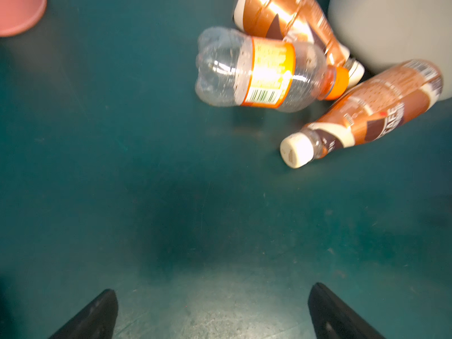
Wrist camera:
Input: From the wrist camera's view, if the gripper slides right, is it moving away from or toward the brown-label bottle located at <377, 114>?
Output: toward
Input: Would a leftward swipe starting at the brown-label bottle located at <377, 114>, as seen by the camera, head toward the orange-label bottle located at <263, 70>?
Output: yes
